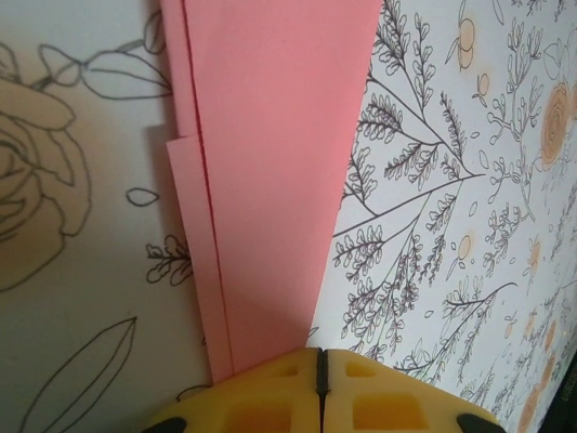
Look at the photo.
The lateral shift required before the jaws line up with the folded pink paper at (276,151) is 0.8 cm to the left.
The folded pink paper lies at roughly 7.3 cm from the camera.
